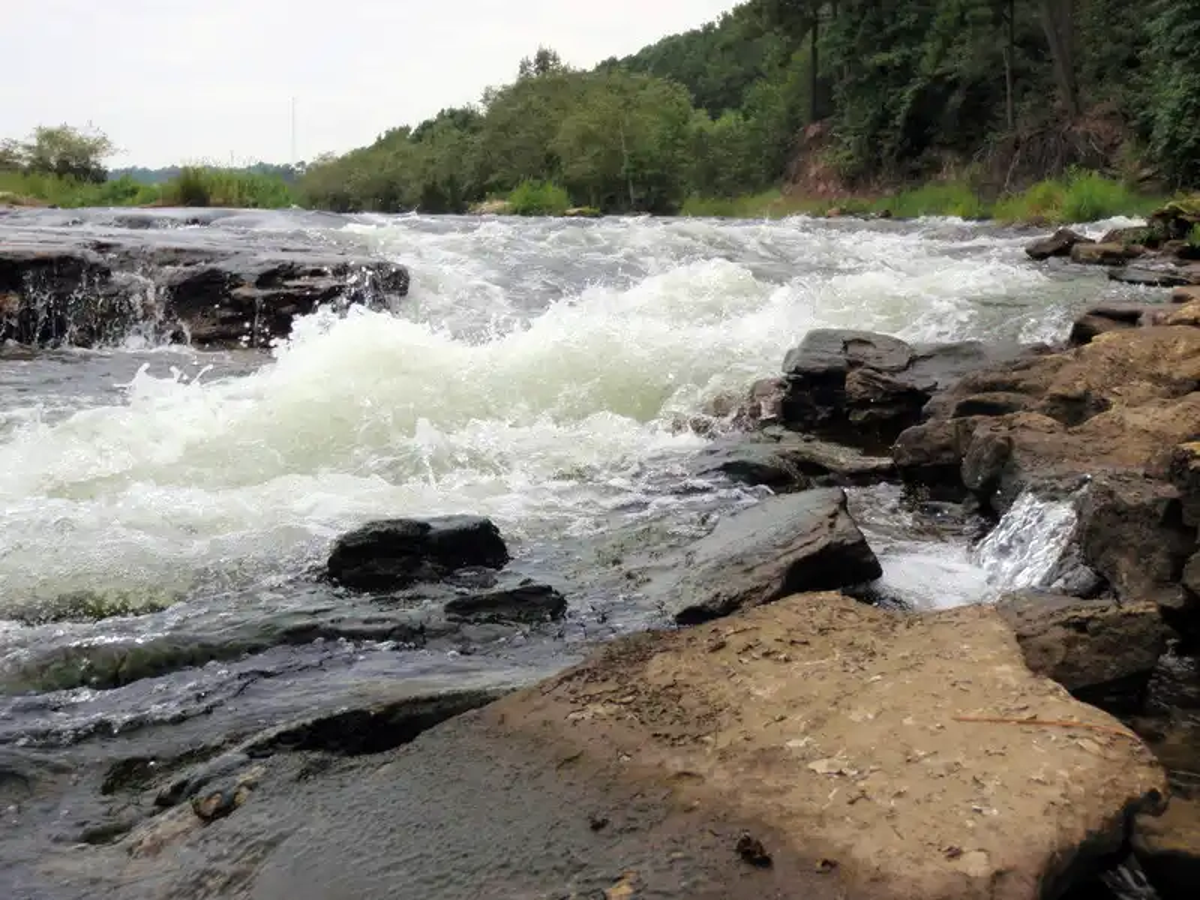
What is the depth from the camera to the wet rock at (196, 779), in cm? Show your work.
Edge pixels: (154, 804), (245, 753)
True size across the line of sight ≈ 24.9 cm
Apparent size = √((245 − 154)² + (804 − 753)²) = 104 px
Focal length ≈ 1040 px
Distance = focal length × true size ÷ apparent size = 1040 × 24.9 ÷ 104 = 249.0 cm
